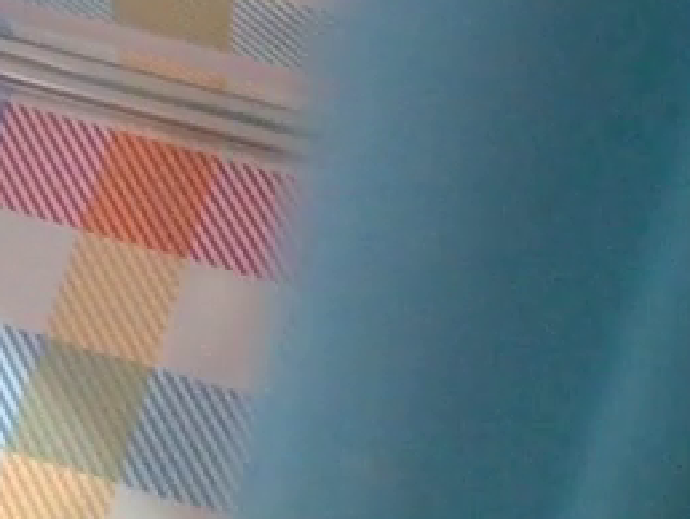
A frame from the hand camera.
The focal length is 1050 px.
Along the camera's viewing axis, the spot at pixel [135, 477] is 747 mm out.
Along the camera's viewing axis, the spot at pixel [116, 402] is 761 mm out.
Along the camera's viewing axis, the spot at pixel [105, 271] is 787 mm out.
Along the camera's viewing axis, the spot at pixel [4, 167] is 799 mm out.
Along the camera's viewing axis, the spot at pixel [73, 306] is 777 mm out.
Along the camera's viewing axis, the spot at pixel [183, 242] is 800 mm out.
